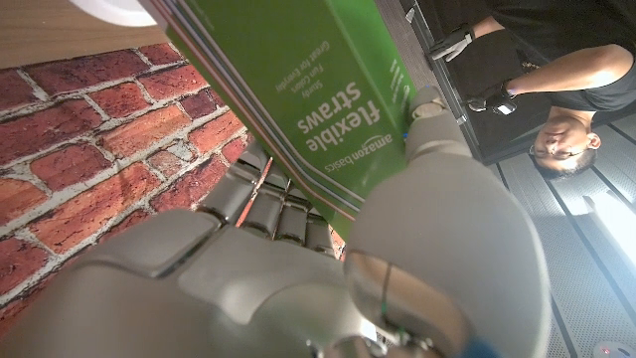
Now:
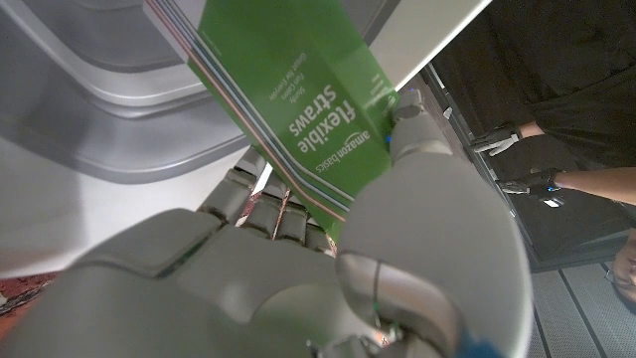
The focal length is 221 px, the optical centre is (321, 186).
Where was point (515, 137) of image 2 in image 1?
[468, 38]
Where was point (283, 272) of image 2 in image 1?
moved
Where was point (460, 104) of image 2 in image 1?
[421, 3]
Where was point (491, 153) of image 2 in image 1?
[447, 58]
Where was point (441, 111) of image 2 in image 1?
[404, 13]
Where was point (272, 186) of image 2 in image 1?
moved
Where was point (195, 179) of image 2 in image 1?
out of view
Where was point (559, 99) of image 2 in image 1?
out of view
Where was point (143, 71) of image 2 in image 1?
out of view
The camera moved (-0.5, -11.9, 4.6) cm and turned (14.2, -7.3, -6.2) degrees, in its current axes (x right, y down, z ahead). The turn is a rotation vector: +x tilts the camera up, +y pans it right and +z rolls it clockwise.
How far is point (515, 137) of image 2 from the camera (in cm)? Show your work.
Match in image 1: (468, 38)
Lens distortion: small, but non-square pixels can throw off triangulation
Depth by eye ≈ 122.5 cm
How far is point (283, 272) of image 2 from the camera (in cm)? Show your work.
Match in image 1: it moved, so can't triangulate
Depth by eye ≈ 6.7 cm
